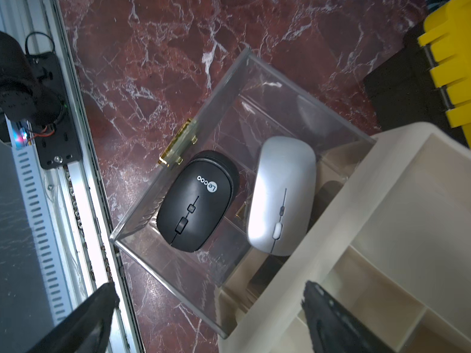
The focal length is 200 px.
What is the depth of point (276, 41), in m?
0.397
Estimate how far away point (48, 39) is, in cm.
38.4
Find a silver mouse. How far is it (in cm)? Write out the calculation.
Position in the image: (284, 188)
Edges: (253, 191), (312, 201)
Apparent size = √((312 - 253)² + (201 - 191)²) = 60 px
True size ≈ 5.6 cm
Distance = focal length · true size / apparent size = 200 · 5.6 / 60 = 18.7 cm
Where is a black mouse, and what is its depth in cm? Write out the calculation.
Position in the image: (200, 196)
Edges: (168, 243), (227, 157)
Apparent size = √((227 - 168)² + (243 - 157)²) = 104 px
True size ≈ 9.7 cm
Distance = focal length · true size / apparent size = 200 · 9.7 / 104 = 18.7 cm
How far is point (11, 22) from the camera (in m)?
0.382
